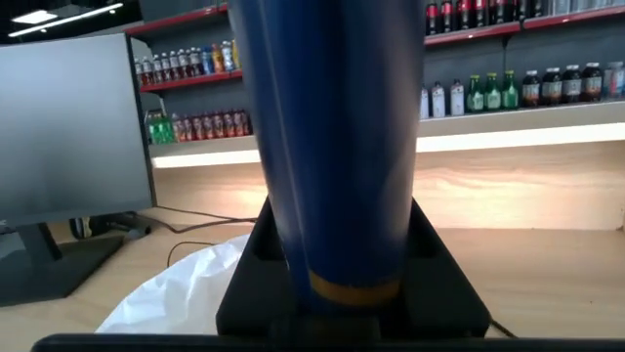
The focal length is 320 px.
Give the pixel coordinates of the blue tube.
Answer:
(332, 147)

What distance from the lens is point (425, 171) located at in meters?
0.536

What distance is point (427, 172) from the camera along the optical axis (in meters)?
0.536
